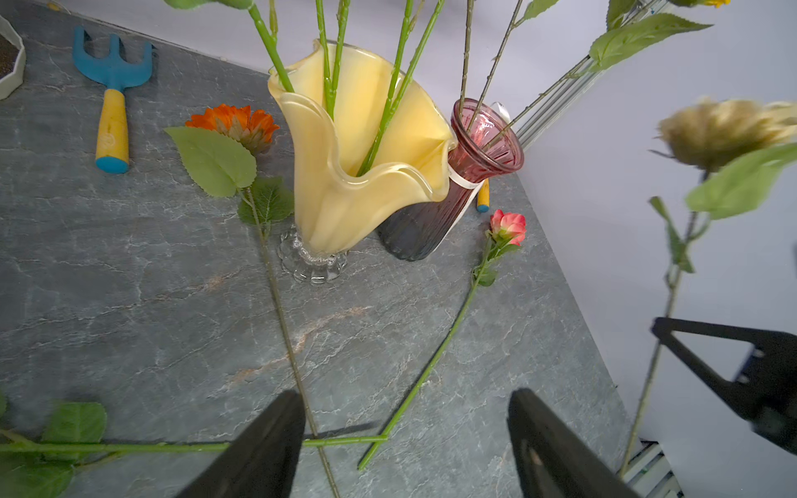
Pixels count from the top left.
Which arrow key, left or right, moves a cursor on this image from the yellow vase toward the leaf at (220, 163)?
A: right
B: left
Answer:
B
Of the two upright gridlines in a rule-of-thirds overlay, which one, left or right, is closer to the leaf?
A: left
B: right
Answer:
A
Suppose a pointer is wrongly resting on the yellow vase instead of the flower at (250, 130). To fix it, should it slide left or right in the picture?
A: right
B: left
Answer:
B
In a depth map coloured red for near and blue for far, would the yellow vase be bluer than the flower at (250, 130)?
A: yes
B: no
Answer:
B
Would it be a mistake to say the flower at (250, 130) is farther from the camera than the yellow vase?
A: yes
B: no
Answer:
B
